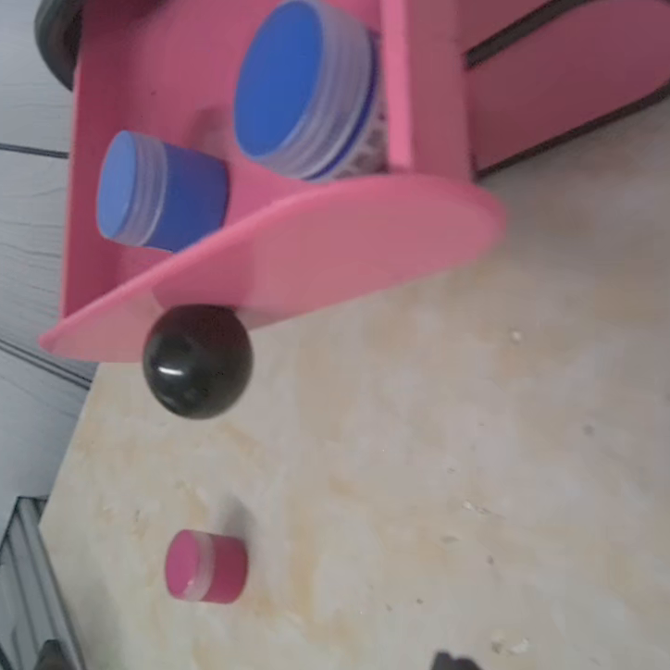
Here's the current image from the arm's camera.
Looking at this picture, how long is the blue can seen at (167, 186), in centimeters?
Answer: 3.9 centimeters or so.
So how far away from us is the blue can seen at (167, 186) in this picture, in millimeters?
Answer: Approximately 176 millimeters.
